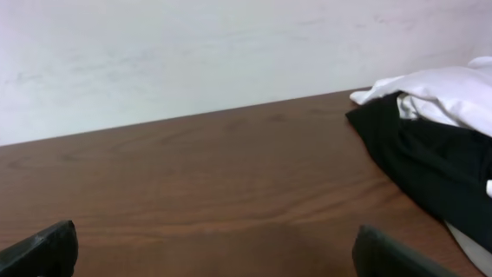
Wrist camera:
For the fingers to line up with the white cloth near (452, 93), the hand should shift 28.7 cm to the right.
